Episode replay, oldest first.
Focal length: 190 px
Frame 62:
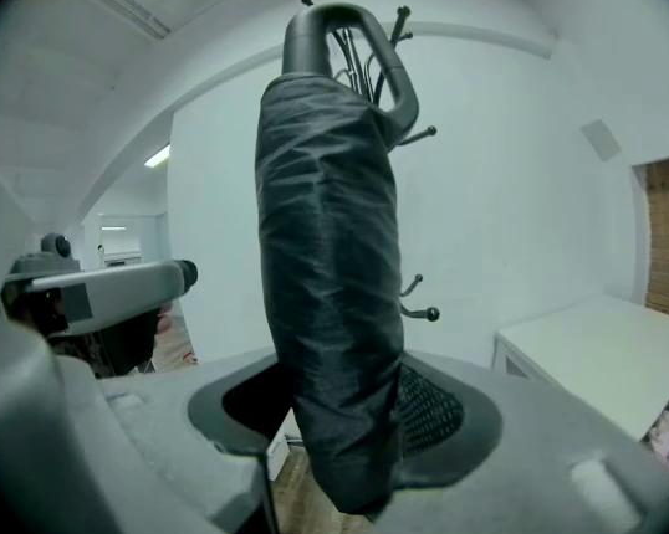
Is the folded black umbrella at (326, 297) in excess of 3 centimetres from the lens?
yes
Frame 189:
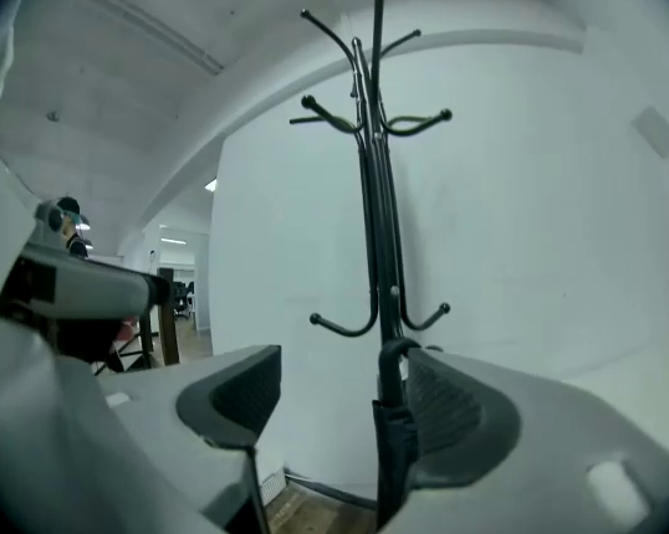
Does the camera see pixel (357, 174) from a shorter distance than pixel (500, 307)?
no
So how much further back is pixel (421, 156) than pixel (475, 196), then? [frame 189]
7.8 centimetres, approximately.
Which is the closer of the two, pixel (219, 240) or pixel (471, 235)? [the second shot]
That would be pixel (471, 235).
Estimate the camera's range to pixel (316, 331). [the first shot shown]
Its depth is about 7.3 centimetres.
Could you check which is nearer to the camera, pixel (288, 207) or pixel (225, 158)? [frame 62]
Pixel (288, 207) sits closer.
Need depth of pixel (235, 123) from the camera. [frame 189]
Estimated at 106.5 centimetres.
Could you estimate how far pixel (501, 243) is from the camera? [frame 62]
It's roughly 57.6 centimetres from the lens.
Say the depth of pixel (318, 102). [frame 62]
It's about 6.7 centimetres away.
